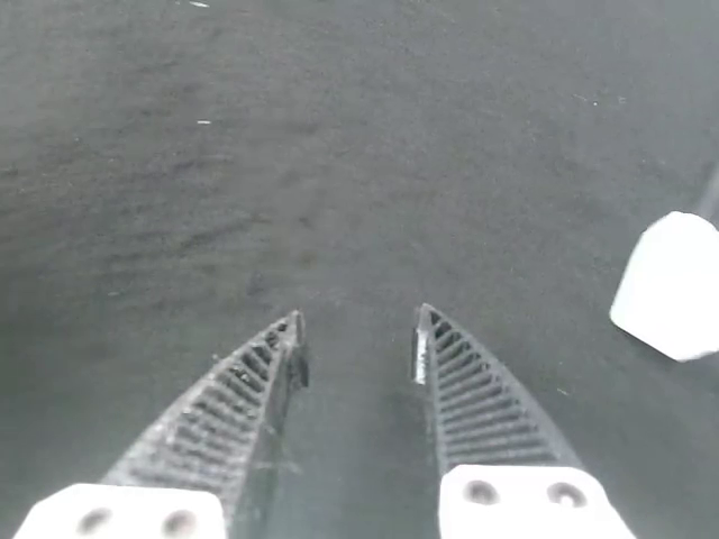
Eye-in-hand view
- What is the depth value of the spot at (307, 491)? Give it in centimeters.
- 15.6 cm.
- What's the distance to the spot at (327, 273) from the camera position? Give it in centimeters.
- 18.5 cm.
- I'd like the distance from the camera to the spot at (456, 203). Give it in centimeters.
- 20.4 cm.
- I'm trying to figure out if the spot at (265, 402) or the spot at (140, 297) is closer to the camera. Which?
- The spot at (265, 402).
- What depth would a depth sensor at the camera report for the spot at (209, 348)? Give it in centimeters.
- 16.9 cm.
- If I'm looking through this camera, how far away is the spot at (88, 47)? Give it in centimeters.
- 21.2 cm.
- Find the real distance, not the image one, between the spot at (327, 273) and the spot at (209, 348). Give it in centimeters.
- 4.8 cm.
